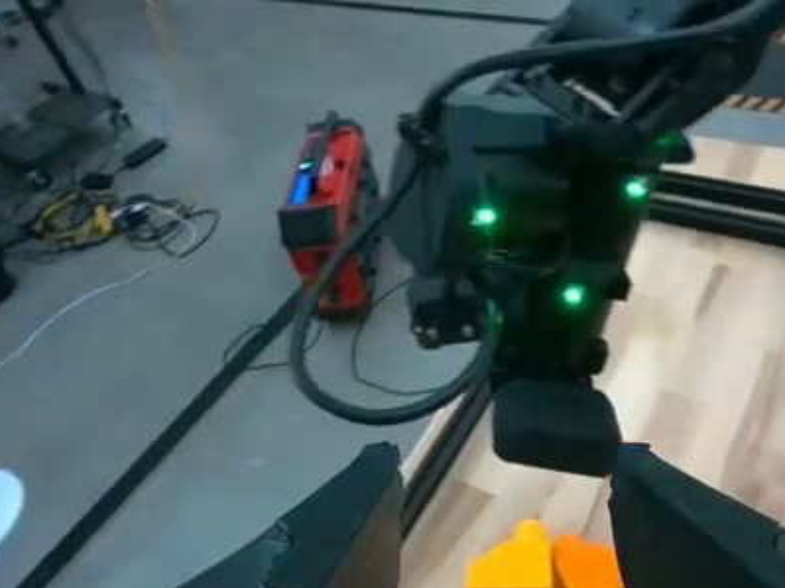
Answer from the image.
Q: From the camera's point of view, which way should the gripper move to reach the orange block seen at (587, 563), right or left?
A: right
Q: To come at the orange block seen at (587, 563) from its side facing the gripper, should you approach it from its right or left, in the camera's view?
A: left
